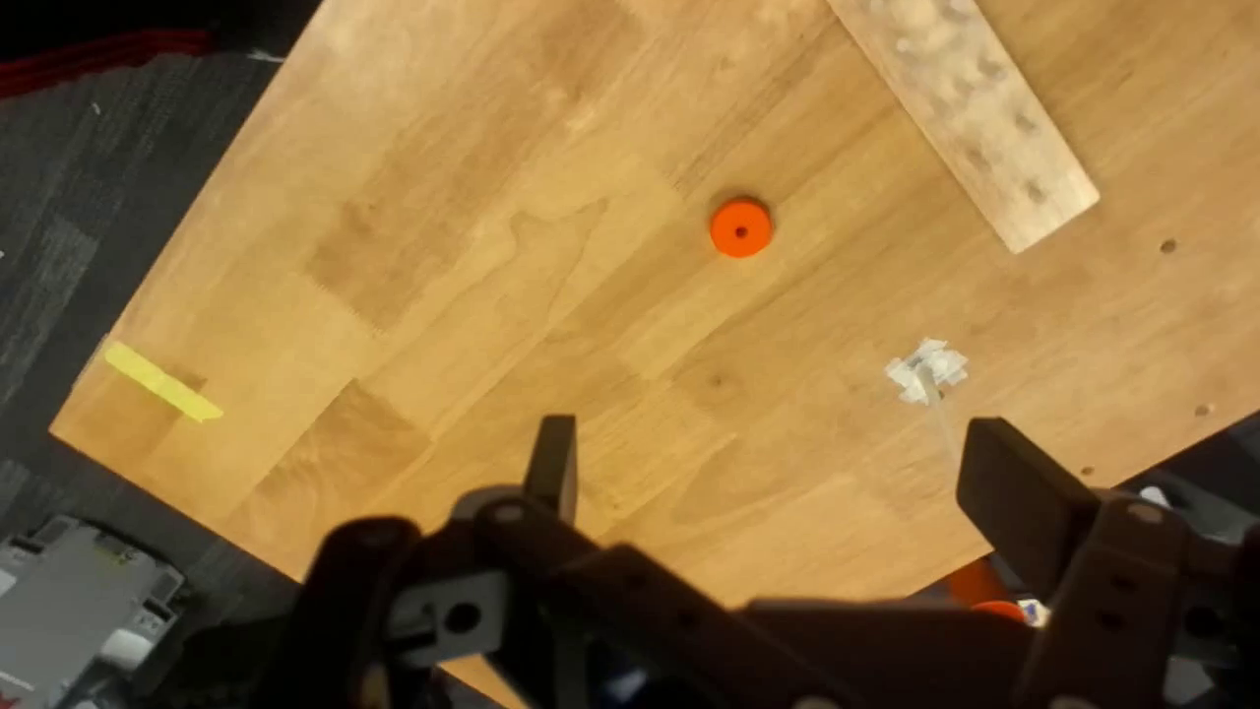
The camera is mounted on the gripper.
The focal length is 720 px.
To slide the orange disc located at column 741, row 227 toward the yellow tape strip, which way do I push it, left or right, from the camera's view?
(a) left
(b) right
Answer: (a)
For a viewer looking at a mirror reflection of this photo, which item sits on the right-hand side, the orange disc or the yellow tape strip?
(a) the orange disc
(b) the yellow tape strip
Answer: (b)
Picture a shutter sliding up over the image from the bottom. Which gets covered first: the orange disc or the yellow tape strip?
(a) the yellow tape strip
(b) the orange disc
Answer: (a)
